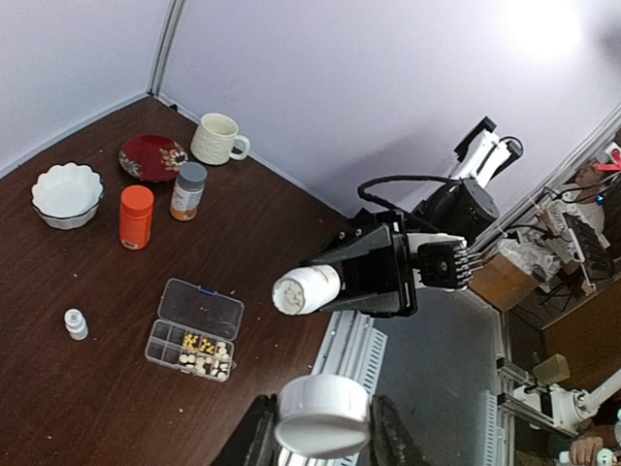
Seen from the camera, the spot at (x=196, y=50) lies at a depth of 728 millimetres.
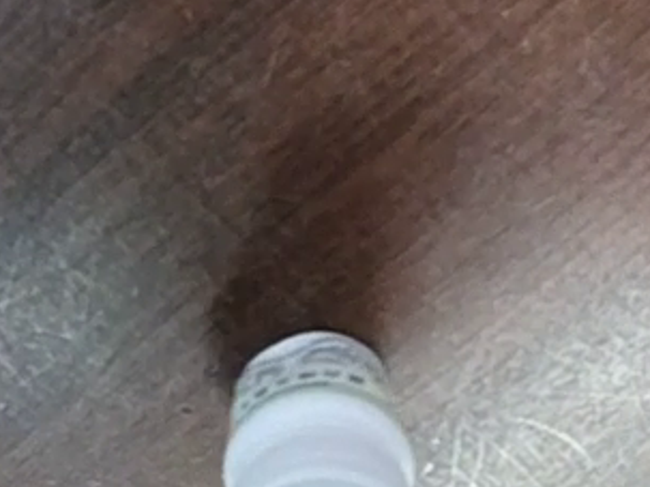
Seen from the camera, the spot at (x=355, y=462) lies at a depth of 92 millimetres.
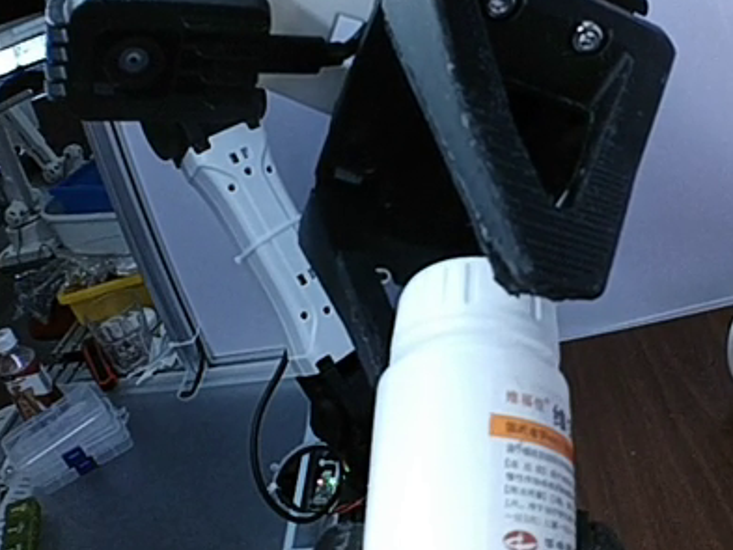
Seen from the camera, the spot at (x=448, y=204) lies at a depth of 171 millimetres.
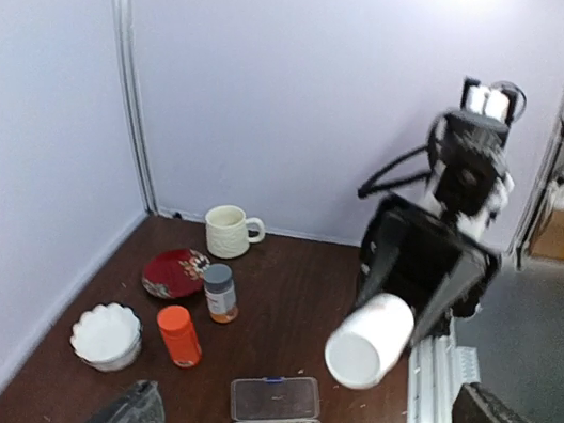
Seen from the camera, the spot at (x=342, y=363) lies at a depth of 156 millimetres.
